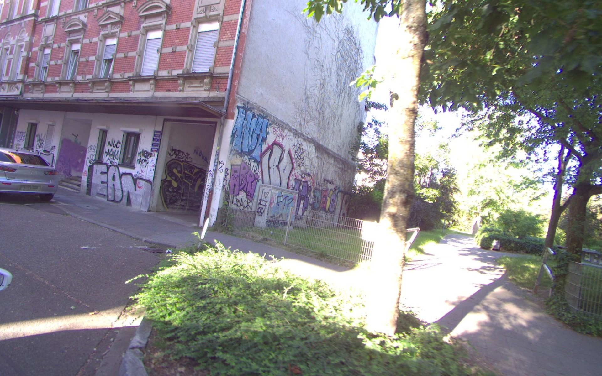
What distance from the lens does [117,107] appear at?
11.0 metres

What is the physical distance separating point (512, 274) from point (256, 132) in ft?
33.6

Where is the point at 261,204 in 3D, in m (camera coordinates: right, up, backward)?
(-1.46, -0.28, -11.20)

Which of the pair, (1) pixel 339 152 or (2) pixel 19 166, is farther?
(1) pixel 339 152

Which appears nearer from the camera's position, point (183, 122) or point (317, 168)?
point (183, 122)

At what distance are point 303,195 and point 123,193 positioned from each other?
24.2 feet

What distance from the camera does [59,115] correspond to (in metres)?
14.9

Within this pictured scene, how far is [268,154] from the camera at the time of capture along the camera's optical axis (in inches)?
451

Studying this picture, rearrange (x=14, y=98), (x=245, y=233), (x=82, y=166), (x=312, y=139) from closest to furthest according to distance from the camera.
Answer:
(x=245, y=233) → (x=312, y=139) → (x=82, y=166) → (x=14, y=98)

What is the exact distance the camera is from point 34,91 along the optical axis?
1635cm

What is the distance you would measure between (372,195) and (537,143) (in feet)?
33.1

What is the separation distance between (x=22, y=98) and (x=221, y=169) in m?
14.9

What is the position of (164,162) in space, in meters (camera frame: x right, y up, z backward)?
(-5.08, 1.22, -11.40)

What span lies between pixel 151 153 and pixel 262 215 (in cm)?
468

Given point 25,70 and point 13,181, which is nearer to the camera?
point 13,181

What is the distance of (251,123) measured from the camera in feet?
34.2

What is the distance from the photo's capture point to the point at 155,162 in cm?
1121

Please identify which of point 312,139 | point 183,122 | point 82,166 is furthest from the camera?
point 82,166

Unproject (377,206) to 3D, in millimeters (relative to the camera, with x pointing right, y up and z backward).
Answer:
(4997, -651, -20741)

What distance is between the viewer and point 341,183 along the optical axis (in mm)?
18133

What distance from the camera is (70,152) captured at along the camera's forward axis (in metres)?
15.0

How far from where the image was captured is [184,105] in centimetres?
906

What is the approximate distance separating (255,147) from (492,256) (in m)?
15.2
